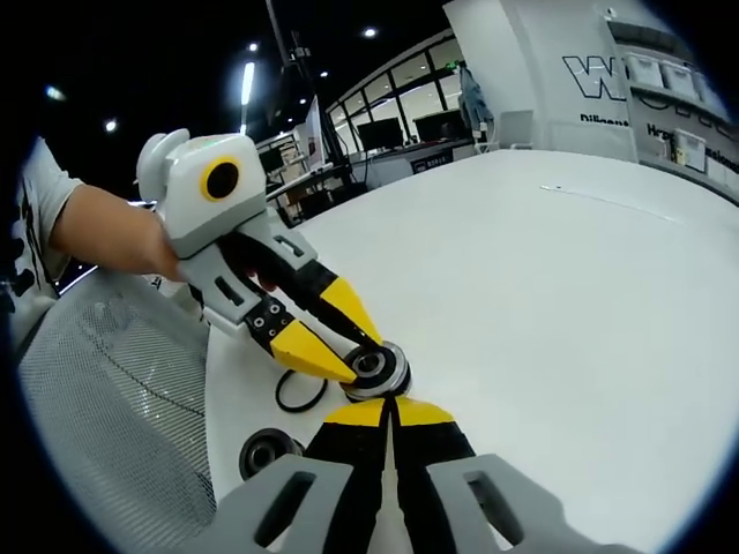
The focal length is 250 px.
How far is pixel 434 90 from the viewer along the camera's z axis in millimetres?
2757

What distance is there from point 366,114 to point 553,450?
5041mm

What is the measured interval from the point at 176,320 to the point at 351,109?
512.7 centimetres

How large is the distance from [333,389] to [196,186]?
0.146 meters

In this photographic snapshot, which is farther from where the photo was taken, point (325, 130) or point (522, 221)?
point (325, 130)

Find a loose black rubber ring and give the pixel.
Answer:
[298, 396]

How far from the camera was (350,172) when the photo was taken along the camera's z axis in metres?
0.823

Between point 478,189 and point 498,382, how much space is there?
0.414 m

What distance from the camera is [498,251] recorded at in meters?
0.228

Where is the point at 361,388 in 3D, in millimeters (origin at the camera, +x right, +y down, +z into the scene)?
(-10, 58, 126)

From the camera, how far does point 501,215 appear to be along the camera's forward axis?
0.300 meters

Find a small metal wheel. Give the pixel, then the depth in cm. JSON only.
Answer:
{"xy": [378, 369], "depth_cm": 13.1}

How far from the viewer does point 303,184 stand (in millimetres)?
708

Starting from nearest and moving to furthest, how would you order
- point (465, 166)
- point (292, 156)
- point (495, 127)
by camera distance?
1. point (465, 166)
2. point (495, 127)
3. point (292, 156)

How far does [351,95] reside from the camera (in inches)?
147.68

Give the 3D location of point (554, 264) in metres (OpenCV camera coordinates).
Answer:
(0.159, -0.017, 0.181)

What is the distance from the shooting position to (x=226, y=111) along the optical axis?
8.562ft

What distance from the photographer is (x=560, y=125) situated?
50.17 inches

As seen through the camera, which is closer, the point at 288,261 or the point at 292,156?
the point at 288,261
